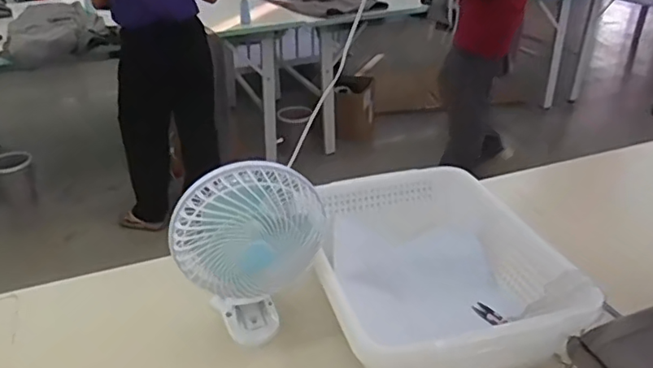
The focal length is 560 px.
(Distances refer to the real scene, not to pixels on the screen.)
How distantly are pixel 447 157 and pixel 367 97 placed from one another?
54.5 centimetres

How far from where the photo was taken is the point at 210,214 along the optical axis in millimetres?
696

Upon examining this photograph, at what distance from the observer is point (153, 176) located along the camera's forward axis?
2267 millimetres

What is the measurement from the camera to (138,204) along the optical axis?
7.464ft

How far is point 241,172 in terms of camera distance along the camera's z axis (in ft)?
2.269

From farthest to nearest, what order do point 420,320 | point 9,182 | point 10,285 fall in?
point 9,182
point 10,285
point 420,320

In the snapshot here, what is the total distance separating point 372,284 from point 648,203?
2.615ft

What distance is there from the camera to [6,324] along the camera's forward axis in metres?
0.911

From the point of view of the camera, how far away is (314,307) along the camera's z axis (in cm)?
89.8

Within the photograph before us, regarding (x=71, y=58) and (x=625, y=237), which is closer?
(x=625, y=237)

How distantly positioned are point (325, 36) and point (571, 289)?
198.6cm

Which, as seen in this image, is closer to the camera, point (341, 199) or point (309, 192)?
point (309, 192)

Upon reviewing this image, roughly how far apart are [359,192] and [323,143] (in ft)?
5.607

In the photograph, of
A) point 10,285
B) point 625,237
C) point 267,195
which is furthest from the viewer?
point 10,285

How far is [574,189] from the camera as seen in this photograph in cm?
132.1

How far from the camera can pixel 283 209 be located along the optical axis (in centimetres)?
71.9

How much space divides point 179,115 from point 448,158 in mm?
1203

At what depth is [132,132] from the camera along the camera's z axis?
2176mm

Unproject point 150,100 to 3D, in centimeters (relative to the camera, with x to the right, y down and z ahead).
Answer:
(-67.3, -32.0, 211.3)

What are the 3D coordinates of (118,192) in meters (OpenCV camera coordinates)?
(-0.859, 0.037, 2.257)

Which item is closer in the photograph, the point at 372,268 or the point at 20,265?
the point at 372,268

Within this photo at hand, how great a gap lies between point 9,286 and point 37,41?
0.899 metres

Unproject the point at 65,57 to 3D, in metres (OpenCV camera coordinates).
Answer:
(-0.969, -0.471, 2.039)
